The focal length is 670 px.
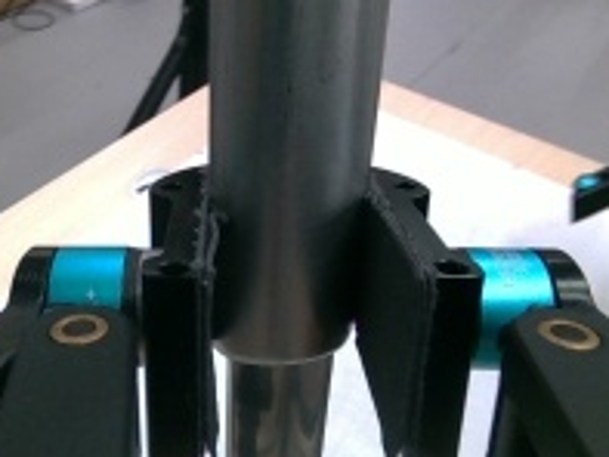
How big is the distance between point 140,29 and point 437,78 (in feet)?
3.336

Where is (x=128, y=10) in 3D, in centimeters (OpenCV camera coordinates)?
(-63.5, -78.5, 230.9)

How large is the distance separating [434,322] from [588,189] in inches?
19.04

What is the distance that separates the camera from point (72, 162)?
1613mm

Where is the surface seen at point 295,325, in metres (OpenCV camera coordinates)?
(-0.002, 0.013, 0.090)

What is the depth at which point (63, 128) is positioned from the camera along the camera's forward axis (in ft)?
5.625

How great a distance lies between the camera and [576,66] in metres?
2.521

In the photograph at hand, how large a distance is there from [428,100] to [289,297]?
30.07 inches

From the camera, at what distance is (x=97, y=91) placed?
1880 mm

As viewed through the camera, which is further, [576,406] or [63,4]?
[63,4]

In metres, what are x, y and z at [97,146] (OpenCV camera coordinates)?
(-0.537, -0.211, 1.672)

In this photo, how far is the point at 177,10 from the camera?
236.5 cm

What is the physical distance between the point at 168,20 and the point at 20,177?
39.49 inches

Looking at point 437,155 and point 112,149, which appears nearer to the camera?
point 112,149

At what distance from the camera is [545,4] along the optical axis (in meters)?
2.955

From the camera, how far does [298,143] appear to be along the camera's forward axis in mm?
84

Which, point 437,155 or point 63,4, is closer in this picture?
point 437,155

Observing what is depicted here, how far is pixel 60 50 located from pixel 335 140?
2.160 meters

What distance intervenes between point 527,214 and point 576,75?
2021 millimetres

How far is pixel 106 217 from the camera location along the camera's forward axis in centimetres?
56.2

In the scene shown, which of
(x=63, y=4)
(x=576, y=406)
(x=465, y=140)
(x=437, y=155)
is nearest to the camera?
(x=576, y=406)

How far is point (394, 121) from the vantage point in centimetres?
74.7

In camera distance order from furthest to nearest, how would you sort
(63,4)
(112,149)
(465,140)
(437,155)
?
(63,4) > (465,140) > (437,155) > (112,149)
